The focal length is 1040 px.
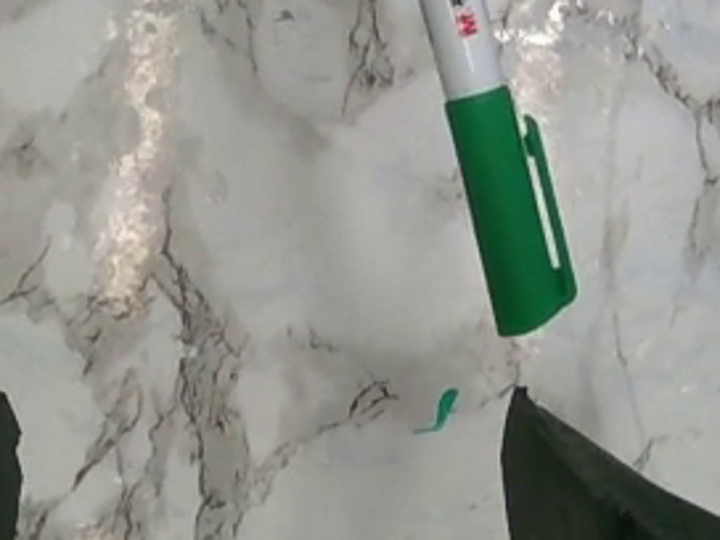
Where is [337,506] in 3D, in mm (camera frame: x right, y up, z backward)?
(-6, -62, -272)

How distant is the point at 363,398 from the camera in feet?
0.908

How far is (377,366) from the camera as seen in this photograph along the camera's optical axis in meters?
0.278

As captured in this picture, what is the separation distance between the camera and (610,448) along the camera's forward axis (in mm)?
274

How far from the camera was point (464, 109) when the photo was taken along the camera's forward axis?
16.9cm

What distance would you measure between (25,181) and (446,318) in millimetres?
123

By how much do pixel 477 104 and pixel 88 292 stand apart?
151mm

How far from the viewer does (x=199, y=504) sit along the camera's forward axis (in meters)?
0.272

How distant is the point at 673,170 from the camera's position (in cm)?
28.7

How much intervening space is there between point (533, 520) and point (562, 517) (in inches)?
0.60

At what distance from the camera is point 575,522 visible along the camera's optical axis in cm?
11.6

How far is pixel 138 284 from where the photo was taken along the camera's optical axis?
0.926 ft

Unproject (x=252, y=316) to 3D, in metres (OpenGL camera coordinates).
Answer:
(-0.029, -0.013, -0.281)

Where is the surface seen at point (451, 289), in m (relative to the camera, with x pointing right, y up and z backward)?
(0.024, -0.005, -0.282)

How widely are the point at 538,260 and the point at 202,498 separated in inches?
5.39

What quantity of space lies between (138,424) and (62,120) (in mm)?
89

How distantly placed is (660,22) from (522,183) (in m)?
0.146

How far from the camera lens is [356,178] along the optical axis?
11.30 inches
